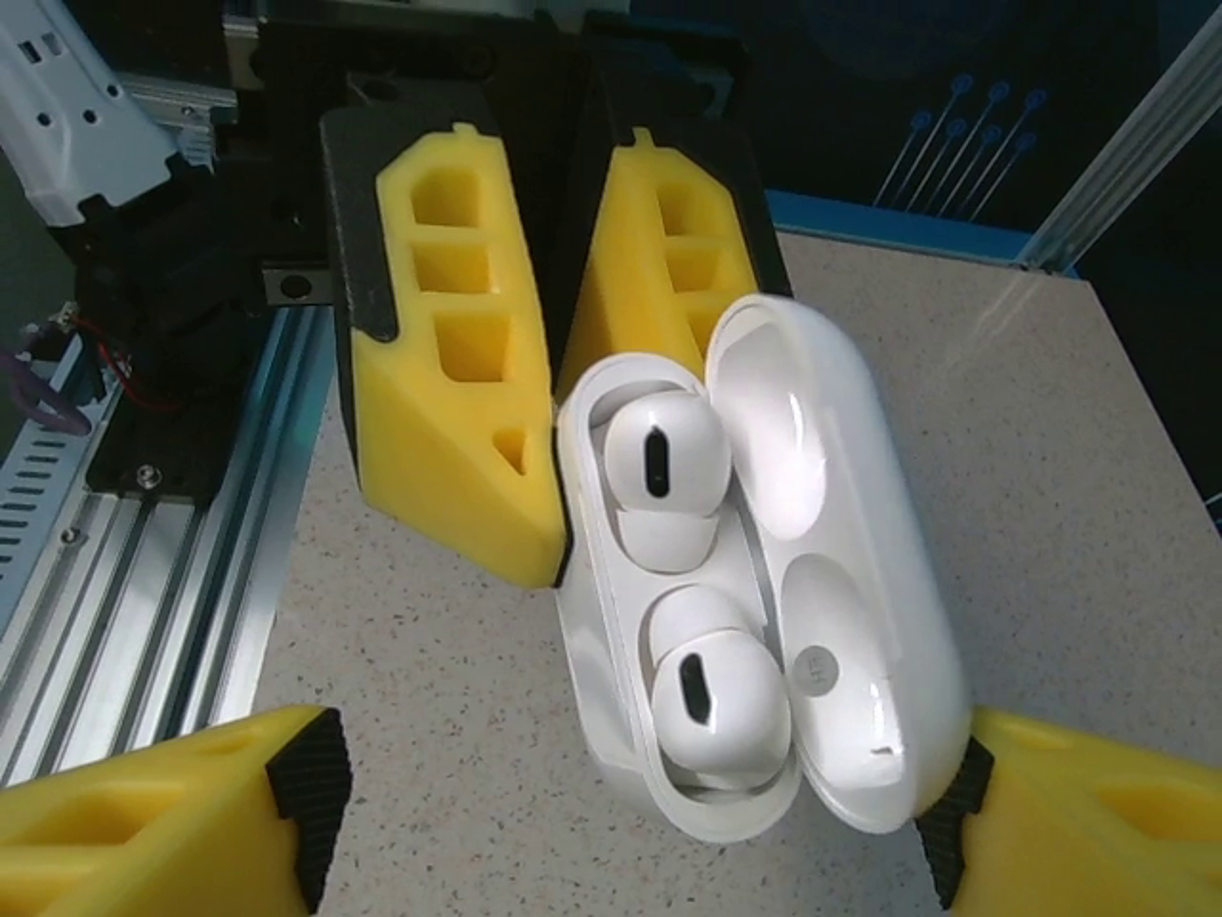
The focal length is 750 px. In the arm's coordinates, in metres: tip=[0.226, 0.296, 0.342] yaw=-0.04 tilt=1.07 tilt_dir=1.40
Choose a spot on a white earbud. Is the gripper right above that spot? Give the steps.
White earbud: at (669, 444)
Spot straight below the gripper: (624, 743)
Offset right in the picture ≈ -0.001 m
Offset up in the picture ≈ 0.026 m
Picture right, in the arm's axes = (cos(yaw), sin(yaw)) = (cos(-0.04), sin(-0.04)) = (0.999, -0.040)
Picture up, in the arm's axes = (-sin(yaw), cos(yaw)) = (0.040, 0.999)
Move = offset right · picture right + offset up · picture up = -0.001 · (0.999, -0.040) + 0.026 · (0.040, 0.999) = (0.000, 0.026) m
Goal = tip + move = (0.226, 0.296) + (0.000, 0.026) = (0.226, 0.322) m
Distance to move = √(0.000² + 0.026²) = 0.026 m
Lined up (within 0.02 m)? 0.026 ≥ 0.02, so no
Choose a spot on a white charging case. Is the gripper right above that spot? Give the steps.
White charging case: at (821, 545)
Spot straight below the gripper: (624, 743)
Offset right in the picture ≈ 0.016 m
Offset up in the picture ≈ 0.015 m
Picture right, in the arm's axes = (cos(yaw), sin(yaw)) = (cos(-0.04), sin(-0.04)) = (0.999, -0.040)
Picture up, in the arm's axes = (-sin(yaw), cos(yaw)) = (0.040, 0.999)
Move = offset right · picture right + offset up · picture up = 0.016 · (0.999, -0.040) + 0.015 · (0.040, 0.999) = (0.017, 0.014) m
Goal = tip + move = (0.226, 0.296) + (0.017, 0.014) = (0.243, 0.310) m
Distance to move = √(0.017² + 0.014²) = 0.022 m
Lined up (within 0.02 m)? 0.022 ≥ 0.02, so no
